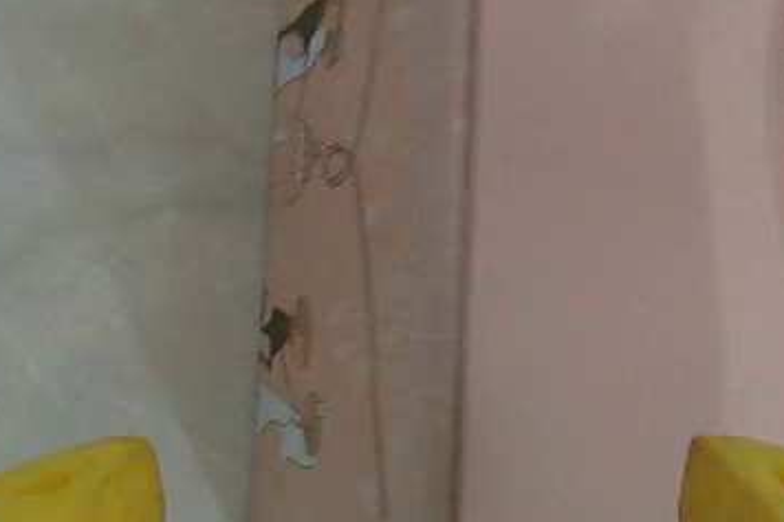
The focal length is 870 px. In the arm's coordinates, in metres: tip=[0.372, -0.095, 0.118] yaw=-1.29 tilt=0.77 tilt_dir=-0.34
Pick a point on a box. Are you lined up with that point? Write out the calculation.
Box: pixel (703, 38)
Spot straight below the gripper: (185, 393)
Gap right in the picture ≈ 0.056 m
Gap up in the picture ≈ 0.059 m
Picture right, in the arm's axes = (cos(yaw), sin(yaw)) = (cos(-1.29), sin(-1.29)) = (0.277, -0.961)
Picture up, in the arm's axes = (-sin(yaw), cos(yaw)) = (0.961, 0.277)
Move = gap right × picture right + gap up × picture up = 0.056 × (0.277, -0.961) + 0.059 × (0.961, 0.277) = (0.072, -0.037) m
New position = tip + move = (0.372, -0.095) + (0.072, -0.037) = (0.444, -0.132) m
Length of the move = √(0.072² + (-0.037)²) = 0.081 m
Lined up (within 0.02 m)? 0.081 ≥ 0.02, so no
